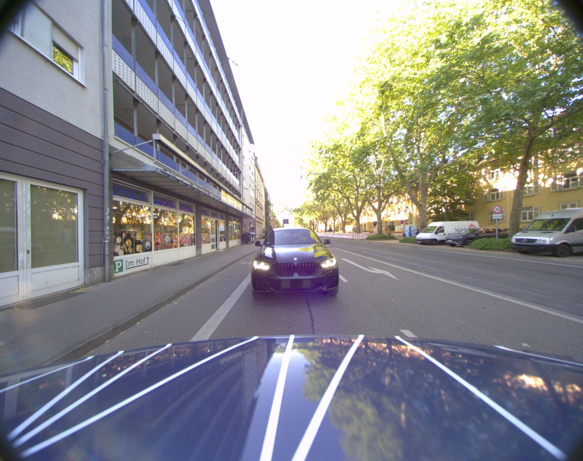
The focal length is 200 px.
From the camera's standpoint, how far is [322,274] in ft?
14.2

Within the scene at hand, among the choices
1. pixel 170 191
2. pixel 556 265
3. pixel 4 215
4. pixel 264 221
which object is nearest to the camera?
pixel 4 215

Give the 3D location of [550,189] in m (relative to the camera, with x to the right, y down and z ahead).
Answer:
(26.96, -4.55, 21.44)

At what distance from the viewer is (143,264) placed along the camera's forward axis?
7.44 m

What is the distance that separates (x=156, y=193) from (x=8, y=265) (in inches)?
191

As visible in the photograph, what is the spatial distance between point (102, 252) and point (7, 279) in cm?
174

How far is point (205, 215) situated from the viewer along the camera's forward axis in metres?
13.8

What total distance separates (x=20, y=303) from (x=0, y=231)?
4.65 ft

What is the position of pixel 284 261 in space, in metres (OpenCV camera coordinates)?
(-0.17, 0.62, 4.38)

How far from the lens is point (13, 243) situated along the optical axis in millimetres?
3869

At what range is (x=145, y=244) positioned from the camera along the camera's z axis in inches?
296

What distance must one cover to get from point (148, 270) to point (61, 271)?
3.05 metres

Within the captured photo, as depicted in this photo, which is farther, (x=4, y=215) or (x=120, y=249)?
(x=120, y=249)

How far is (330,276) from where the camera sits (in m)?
4.14

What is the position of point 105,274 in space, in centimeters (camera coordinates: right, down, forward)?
(-508, 113, 557)

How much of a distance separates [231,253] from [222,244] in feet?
8.01

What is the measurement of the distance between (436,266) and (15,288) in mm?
12399

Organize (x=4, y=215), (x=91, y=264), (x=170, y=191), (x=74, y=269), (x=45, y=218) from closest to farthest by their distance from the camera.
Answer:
(x=4, y=215) < (x=45, y=218) < (x=74, y=269) < (x=91, y=264) < (x=170, y=191)

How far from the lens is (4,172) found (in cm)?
365

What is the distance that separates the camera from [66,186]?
469 cm

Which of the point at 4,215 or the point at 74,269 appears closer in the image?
the point at 4,215

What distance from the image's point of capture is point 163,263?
342 inches

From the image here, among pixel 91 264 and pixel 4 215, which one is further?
pixel 91 264
